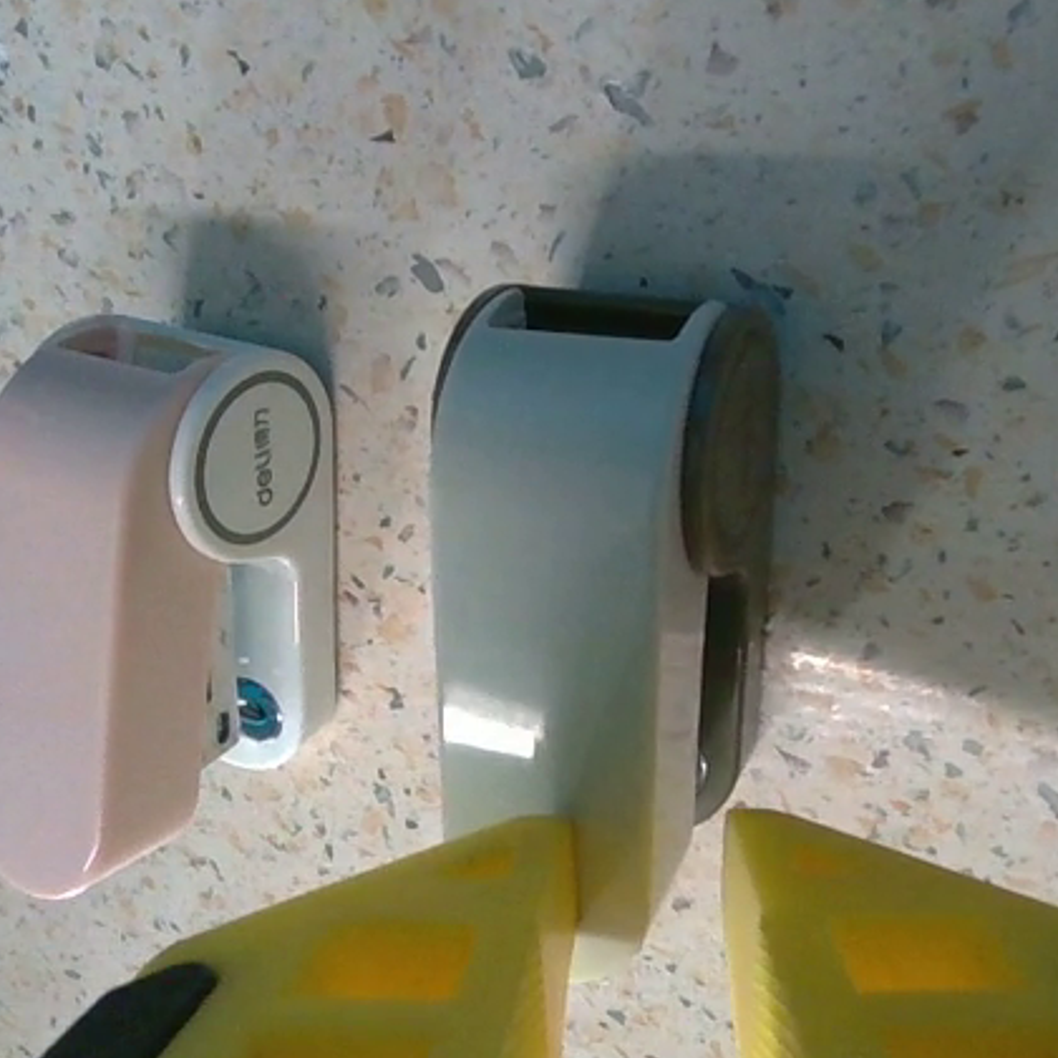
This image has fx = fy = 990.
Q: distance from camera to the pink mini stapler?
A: The pink mini stapler sits 0.105 metres from the camera.
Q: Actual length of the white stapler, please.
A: The object referred to as the white stapler is roughly 0.067 metres long.
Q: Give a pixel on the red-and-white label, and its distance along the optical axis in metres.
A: I don't see any red-and-white label in this image.
